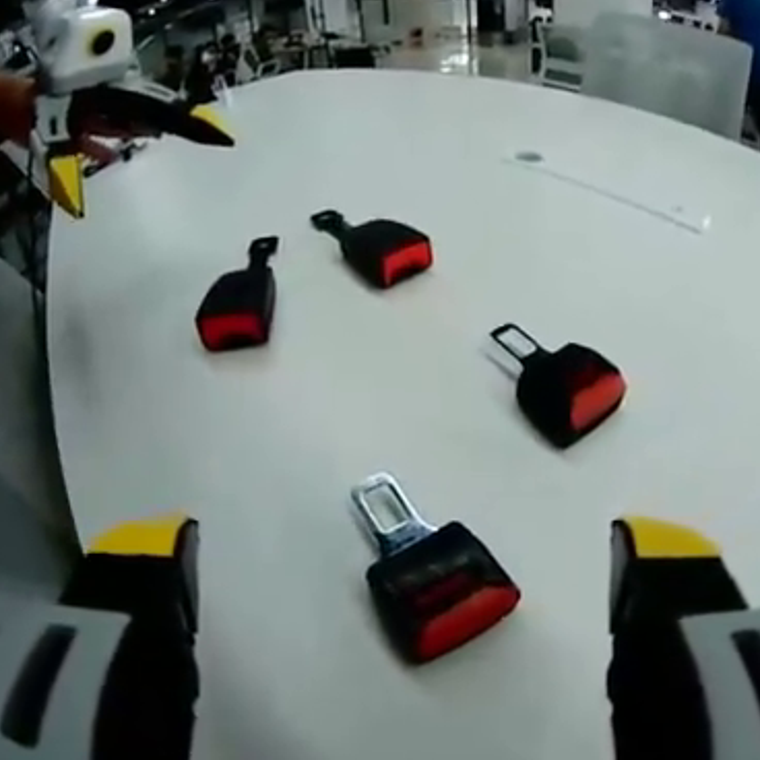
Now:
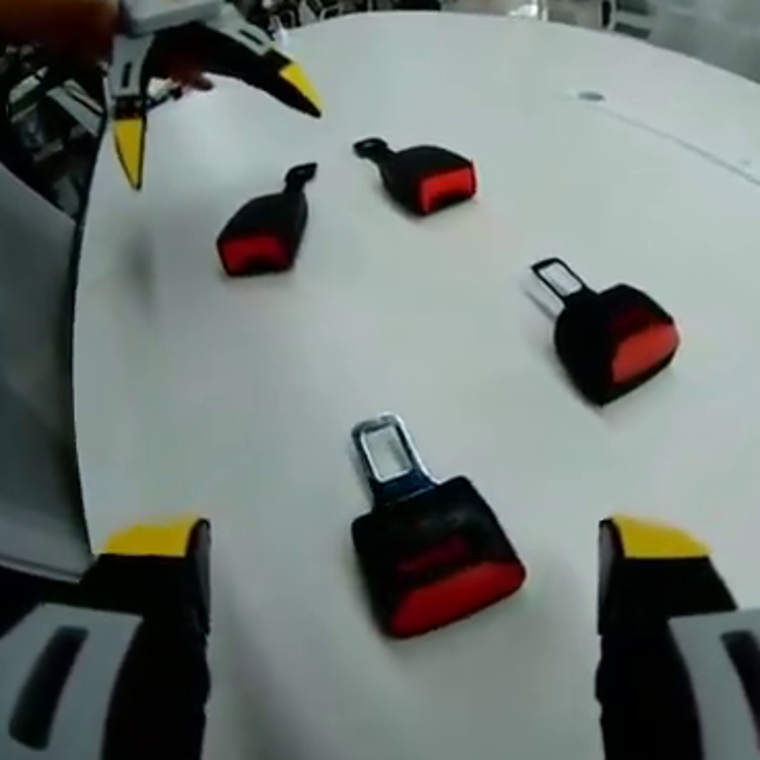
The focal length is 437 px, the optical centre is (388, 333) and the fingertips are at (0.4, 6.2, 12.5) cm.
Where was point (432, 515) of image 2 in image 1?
[436, 555]
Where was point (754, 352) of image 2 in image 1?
[696, 388]
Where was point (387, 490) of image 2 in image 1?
[390, 540]
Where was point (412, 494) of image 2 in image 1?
[412, 541]
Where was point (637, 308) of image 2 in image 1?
[587, 363]
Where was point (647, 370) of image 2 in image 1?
[601, 416]
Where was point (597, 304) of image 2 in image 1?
[552, 363]
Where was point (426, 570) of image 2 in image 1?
[439, 600]
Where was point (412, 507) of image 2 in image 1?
[415, 551]
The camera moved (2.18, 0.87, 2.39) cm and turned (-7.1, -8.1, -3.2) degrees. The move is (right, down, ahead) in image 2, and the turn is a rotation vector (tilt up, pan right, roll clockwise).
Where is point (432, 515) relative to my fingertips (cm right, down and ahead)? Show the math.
Same point in image 1: (436, 555)
Lens distortion: large, but it has little effect on this depth
With the camera's turn undone = (436, 555) rotated by (7.1, 8.1, 3.2) degrees = (485, 499)
Parallax in x = 485 - 432 = 53 px
Pixels from centre = 485 - 388 = 97 px
Depth = (focal length · move right - pixels from centre · move ahead) / parallax = (437 · 2.18 - 97 · 2.39) / 53 = (952.66 - 231.83) / 53 = 720.83 / 53 = 13.6 cm
Right of the camera ≈ 1.5 cm
Down from the camera ≈ 6.1 cm
Offset = (right, down, depth) - fingertips = (1.5, 6.1, 13.6) - (0.4, 6.2, 12.5) = (1.1, -0.1, 1.1) cm
Is that point where the fingertips would close? maybe
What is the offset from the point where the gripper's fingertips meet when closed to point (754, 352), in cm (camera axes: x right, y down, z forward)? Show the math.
Same point in image 1: (696, 388)
Lens distortion: too large to triangulate
Depth by eye ≈ 17.8 cm
Right of the camera ≈ 20.2 cm
Down from the camera ≈ 1.1 cm
Offset = (right, down, depth) - fingertips = (20.2, 1.1, 17.8) - (0.4, 6.2, 12.5) = (19.8, -5.1, 5.3) cm
Is that point where the fingertips would close? no
